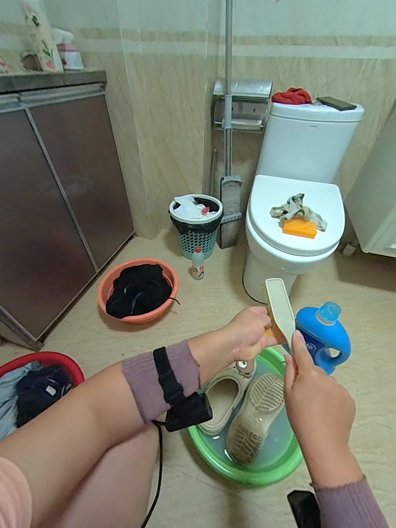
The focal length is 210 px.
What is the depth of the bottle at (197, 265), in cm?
107.7
